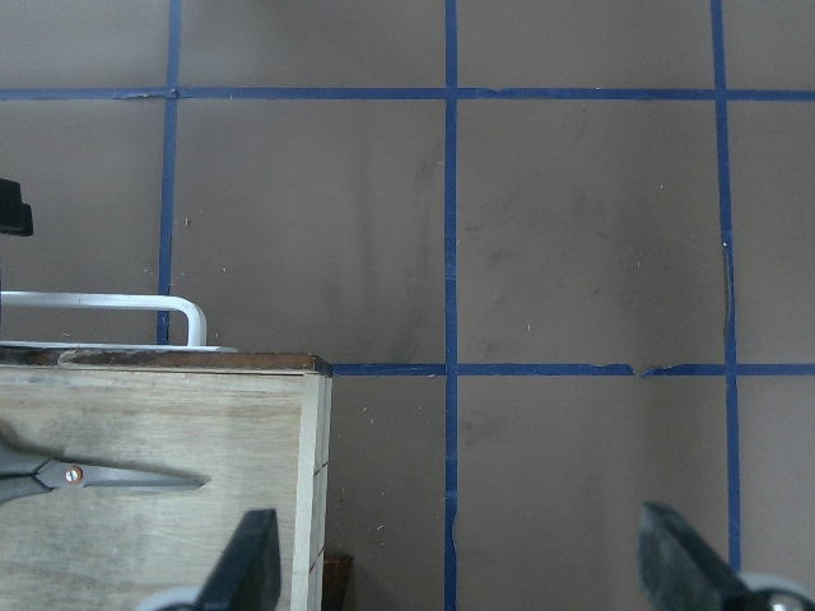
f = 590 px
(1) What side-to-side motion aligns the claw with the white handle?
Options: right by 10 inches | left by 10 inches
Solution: left by 10 inches
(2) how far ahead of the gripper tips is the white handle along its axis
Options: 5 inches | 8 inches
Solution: 8 inches
